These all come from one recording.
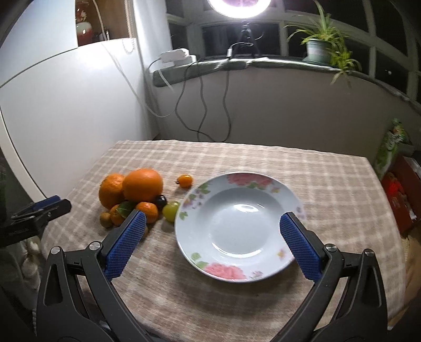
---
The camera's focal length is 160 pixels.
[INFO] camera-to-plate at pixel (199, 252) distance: 7.2 inches.
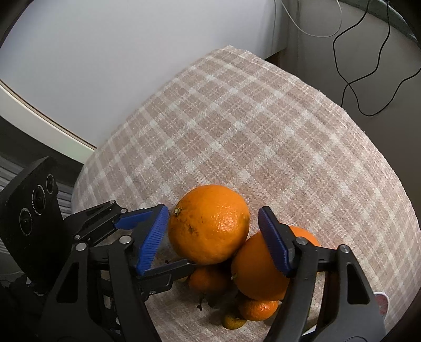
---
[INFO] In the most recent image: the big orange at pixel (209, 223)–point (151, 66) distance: 10.6 inches.
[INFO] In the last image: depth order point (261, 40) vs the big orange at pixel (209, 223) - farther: Point (261, 40).
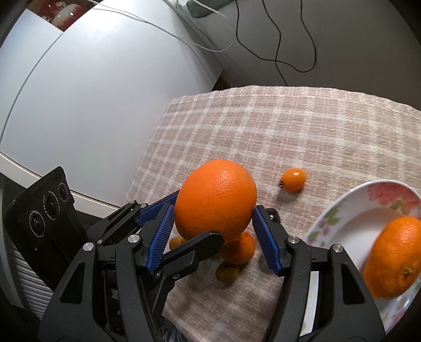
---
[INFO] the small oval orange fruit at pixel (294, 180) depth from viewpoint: 6.1 inches.
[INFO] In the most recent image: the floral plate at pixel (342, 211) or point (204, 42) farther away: Point (204, 42).
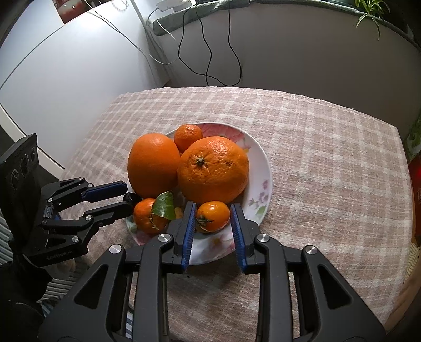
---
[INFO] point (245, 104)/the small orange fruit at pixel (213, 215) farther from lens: Point (245, 104).
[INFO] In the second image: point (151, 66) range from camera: 9.2 inches.
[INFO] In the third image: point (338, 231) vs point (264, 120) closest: Point (338, 231).
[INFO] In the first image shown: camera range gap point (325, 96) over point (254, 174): 8.1 inches.
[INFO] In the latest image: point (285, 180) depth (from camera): 7.1 inches.
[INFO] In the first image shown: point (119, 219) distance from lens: 9.2 inches.
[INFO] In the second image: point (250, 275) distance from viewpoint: 3.7 inches.
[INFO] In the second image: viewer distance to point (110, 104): 9.1 inches.
